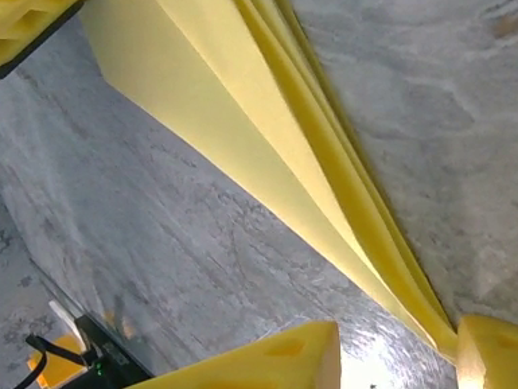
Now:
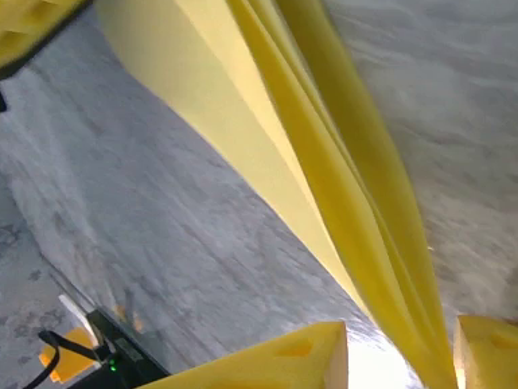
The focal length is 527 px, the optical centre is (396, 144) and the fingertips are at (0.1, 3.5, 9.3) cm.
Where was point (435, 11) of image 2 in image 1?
[372, 15]
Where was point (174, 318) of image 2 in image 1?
[158, 320]
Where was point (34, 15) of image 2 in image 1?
[24, 23]
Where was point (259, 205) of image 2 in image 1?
[230, 203]
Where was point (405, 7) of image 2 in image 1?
[347, 12]
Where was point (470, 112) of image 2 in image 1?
[405, 108]
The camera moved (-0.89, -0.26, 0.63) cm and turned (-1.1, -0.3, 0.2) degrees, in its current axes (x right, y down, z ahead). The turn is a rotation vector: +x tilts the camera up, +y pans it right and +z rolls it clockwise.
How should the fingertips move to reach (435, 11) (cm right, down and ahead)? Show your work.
Same point in image 1: (372, 15)
Lens distortion: small
With the camera's turn undone = (372, 15) rotated by (1.1, 0.3, -0.2) degrees = (374, 4)
Shift in x = 374 − 435 = -61 px
Pixels from centre = 374 − 396 = -22 px
Depth = (focal length × move right − pixels from centre × move ahead) / shift = (527 × (-0.89) − (-22) × 0.63) / (-61) = (-469.03 − (-13.86)) / (-61) = -455.17 / (-61) = 7.5 cm
Right of the camera = (x − centre x) × depth / focal length = (435 − 396) × 7.5 / 527 = 0.6 cm
Down from the camera = (y − centre y) × depth / focal length = (11 − 144) × 7.5 / 527 = -1.9 cm
From the fingertips = (right, down, depth) − fingertips = (0.6, -1.9, 7.5) − (0.1, 3.5, 9.3) = (0.5, -5.4, -1.8) cm
Would the fingertips close on that exact spot? no
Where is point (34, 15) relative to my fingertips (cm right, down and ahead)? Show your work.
Same point in image 1: (24, 23)
Lens distortion: too large to triangulate
Estimated depth ≈ 12.3 cm
Right of the camera ≈ -8.6 cm
Down from the camera ≈ -3.1 cm
From the fingertips = (right, down, depth) − fingertips = (-8.6, -3.1, 12.3) − (0.1, 3.5, 9.3) = (-8.7, -6.6, 3.0) cm
Would the fingertips close on that exact spot? no
